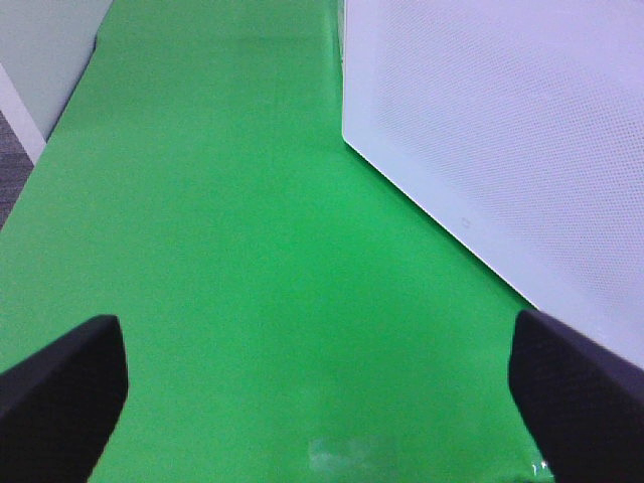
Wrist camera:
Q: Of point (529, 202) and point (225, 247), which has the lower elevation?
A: Point (225, 247) is lower.
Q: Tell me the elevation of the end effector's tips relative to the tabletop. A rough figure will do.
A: I'd estimate 25cm.
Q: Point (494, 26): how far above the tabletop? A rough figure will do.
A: Its height is 21cm.
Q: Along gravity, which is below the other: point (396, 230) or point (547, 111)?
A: It's point (396, 230).
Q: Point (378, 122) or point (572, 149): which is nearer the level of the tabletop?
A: Point (378, 122) is lower.
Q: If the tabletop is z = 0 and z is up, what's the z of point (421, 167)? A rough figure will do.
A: It's 5cm up.
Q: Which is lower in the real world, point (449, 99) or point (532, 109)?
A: Point (449, 99) is lower.
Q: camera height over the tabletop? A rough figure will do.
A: It's 37cm up.
